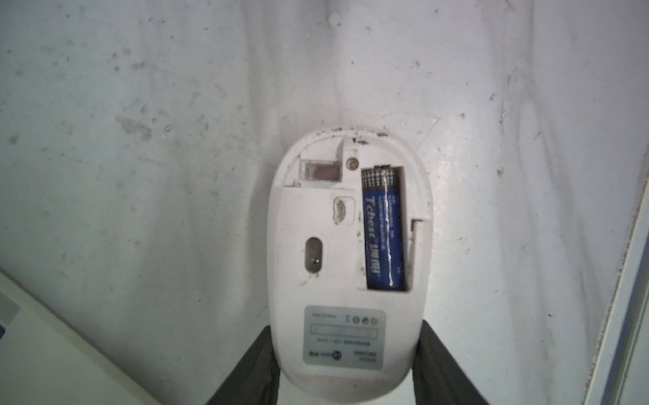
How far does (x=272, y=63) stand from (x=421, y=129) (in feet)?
0.264

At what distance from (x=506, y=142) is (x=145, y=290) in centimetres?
19.7

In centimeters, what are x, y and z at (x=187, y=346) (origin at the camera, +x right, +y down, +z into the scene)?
(-7.5, 6.9, 11.6)

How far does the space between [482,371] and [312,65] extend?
175 millimetres

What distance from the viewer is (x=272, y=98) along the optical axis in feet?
0.371

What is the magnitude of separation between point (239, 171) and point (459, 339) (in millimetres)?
141

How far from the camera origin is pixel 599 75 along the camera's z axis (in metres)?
0.118

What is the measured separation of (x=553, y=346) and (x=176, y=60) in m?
0.240

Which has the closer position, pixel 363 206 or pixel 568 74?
pixel 363 206

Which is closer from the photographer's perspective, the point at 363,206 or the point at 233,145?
the point at 363,206

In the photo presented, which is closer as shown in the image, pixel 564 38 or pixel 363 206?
pixel 363 206

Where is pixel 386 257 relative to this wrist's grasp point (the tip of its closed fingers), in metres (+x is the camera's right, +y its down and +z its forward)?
(0.016, -0.035, -0.025)

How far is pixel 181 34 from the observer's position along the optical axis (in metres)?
0.110

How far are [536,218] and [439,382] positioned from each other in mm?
103

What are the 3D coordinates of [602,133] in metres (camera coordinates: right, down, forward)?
(0.141, -0.034, 0.119)

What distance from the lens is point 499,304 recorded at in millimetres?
121

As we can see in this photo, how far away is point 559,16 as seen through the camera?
0.116 metres

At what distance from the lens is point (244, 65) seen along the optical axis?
0.367 ft

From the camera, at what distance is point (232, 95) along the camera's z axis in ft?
0.368

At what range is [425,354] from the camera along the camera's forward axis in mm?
74

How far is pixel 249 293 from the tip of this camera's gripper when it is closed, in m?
0.048

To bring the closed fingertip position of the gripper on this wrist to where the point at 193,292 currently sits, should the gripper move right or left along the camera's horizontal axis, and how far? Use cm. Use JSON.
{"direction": "left", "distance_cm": 7.1}

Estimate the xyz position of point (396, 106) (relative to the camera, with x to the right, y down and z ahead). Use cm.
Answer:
(3.2, -4.6, 11.5)

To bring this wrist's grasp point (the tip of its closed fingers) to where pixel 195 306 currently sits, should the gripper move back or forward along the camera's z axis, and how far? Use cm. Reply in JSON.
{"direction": "forward", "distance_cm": 2.0}

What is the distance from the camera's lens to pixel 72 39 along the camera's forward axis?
10.9 cm
